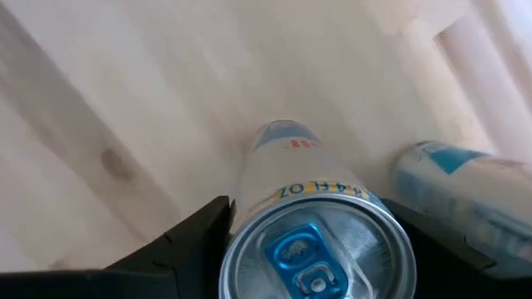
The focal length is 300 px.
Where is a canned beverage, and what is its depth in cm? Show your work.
Location: (319, 264)
Edge pixels: (234, 222), (395, 221)
Size in the image = sqrt((395 - 234)^2 + (222 - 221)^2) = 161 px
Actual size ≈ 4.1 cm
Distance = focal length * actual size / size in the image = 300 * 4.1 / 161 = 7.6 cm
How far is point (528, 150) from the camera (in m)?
0.280
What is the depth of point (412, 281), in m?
0.081
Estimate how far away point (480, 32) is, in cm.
25.7
